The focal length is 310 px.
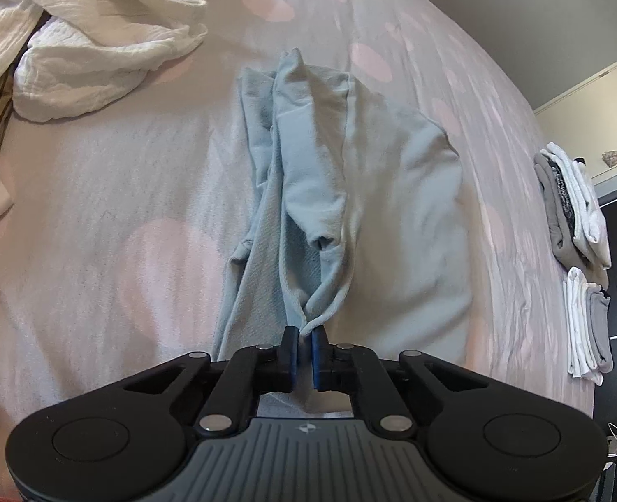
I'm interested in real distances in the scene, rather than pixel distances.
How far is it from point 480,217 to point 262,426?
390mm

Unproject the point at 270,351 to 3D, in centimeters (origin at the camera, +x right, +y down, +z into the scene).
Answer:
(-1.3, 3.5, 10.3)

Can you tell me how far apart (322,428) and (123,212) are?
0.521 feet

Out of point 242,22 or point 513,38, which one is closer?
point 242,22

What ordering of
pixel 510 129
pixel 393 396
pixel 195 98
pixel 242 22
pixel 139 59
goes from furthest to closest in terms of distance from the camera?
pixel 510 129
pixel 242 22
pixel 195 98
pixel 139 59
pixel 393 396

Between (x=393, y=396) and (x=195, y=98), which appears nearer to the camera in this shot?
(x=393, y=396)

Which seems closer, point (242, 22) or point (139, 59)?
point (139, 59)

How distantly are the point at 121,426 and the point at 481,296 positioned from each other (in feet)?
1.16

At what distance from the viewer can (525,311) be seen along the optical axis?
0.37m

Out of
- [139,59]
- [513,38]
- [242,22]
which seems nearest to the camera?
[139,59]

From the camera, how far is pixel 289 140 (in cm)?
17.6

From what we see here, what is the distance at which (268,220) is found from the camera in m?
0.17

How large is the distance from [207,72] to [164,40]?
0.164 ft

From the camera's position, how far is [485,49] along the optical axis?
58.71 inches

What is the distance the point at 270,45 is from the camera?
0.26 m

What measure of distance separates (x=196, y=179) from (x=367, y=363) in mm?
153

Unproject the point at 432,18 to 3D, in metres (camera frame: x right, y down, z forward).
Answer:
(0.365, -0.690, 0.658)

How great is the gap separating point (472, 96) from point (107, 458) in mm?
724

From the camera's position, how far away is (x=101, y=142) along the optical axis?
0.509ft

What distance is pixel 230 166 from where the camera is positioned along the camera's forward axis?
198mm

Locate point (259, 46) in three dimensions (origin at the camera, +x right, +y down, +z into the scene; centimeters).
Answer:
(-4.7, -19.9, 24.8)

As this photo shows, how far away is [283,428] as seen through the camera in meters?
0.06

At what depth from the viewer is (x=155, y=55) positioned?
163 millimetres
